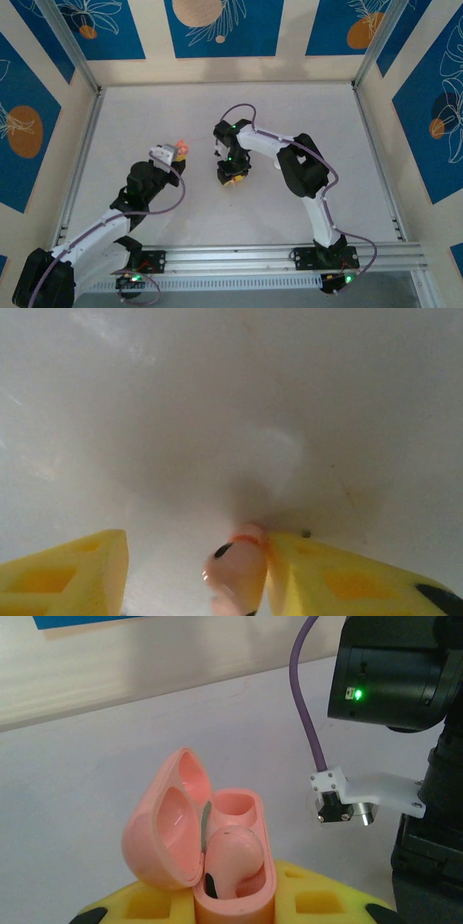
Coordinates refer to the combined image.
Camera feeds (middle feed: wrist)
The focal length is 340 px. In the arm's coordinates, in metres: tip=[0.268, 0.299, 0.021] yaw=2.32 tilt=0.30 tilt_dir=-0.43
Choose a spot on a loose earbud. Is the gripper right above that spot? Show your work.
Loose earbud: pixel (236, 583)
Where the gripper would land: (203, 525)
Gap right in the image ≈ 0.013 m
Gap up in the image ≈ 0.005 m (measured parallel to the ground, though from here the point appears below the landing spot)
Image right, in the arm's axes = (cos(yaw), sin(yaw)) = (cos(2.32), sin(2.32)) = (-0.681, 0.732)
Image up, in the arm's axes = (-sin(yaw), cos(yaw)) = (-0.732, -0.681)
Move = gap right × image right + gap up × image up = 0.013 × (-0.681, 0.732) + 0.005 × (-0.732, -0.681) = (-0.013, 0.006) m
New position = tip + move = (0.268, 0.299) + (-0.013, 0.006) = (0.255, 0.305) m
Distance to move = √((-0.013)² + 0.006²) = 0.014 m
Lined up (within 0.02 m)? 0.014 < 0.02, so yes
